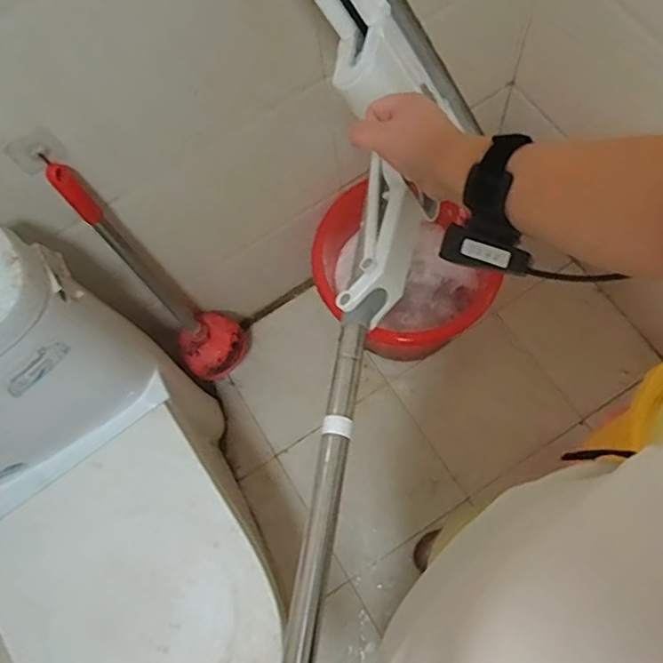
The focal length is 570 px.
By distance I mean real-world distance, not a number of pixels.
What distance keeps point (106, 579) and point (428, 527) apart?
70.8 cm

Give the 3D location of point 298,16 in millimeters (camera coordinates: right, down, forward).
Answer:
(-43, -409, 747)

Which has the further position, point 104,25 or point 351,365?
point 104,25

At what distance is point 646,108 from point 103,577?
1.03m

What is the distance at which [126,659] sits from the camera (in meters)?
0.78

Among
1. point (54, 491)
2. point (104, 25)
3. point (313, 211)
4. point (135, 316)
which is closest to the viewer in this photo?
point (104, 25)

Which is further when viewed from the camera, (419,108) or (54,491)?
(54,491)

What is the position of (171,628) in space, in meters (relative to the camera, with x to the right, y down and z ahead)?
(-0.218, 0.405, 0.783)

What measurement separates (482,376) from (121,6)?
1.02m

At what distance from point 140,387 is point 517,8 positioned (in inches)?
36.28

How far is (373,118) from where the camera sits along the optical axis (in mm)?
496

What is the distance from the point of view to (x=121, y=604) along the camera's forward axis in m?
0.79

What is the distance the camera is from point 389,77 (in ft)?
1.84

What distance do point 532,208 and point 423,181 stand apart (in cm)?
10.1

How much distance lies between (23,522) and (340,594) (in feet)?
2.24

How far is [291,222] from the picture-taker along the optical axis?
1208 millimetres

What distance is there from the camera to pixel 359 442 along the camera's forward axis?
4.216ft

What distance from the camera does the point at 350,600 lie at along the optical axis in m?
1.23

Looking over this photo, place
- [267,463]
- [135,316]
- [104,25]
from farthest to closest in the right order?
1. [267,463]
2. [135,316]
3. [104,25]

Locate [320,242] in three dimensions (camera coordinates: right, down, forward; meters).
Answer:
(-0.021, -0.166, 1.071)

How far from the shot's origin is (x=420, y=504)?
1.27m

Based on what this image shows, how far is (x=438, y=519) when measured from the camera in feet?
4.14
